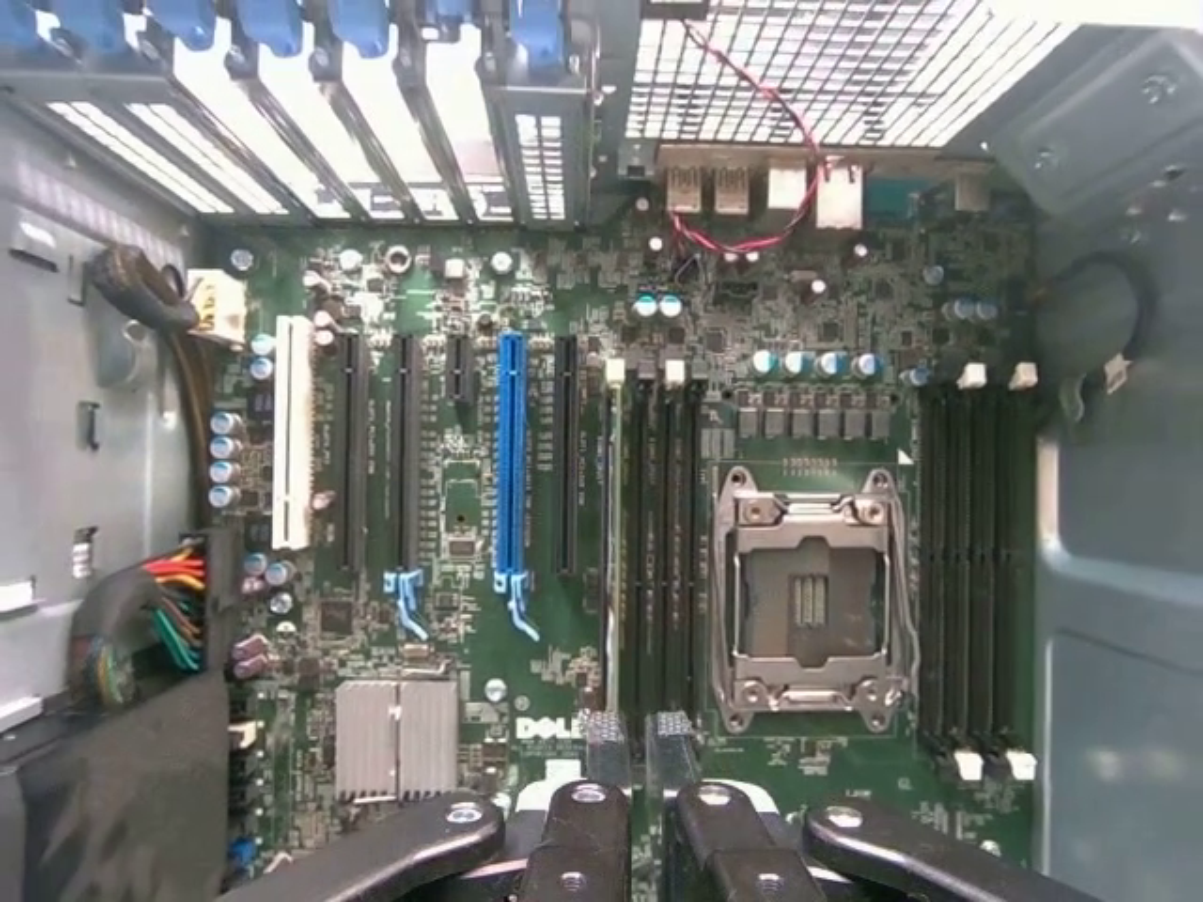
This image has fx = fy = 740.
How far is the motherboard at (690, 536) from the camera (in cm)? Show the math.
Real size ~ 30.6 cm
Edge pixels: (247, 539), (1029, 534)
Size in the image = sqrt((1029 - 247)**2 + (539 - 534)**2) = 782 px
Depth = focal length * real size / size in the image = 740 * 30.6 / 782 = 29.0 cm
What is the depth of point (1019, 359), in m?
0.29
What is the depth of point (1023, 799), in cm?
29.3
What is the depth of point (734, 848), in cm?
9.1
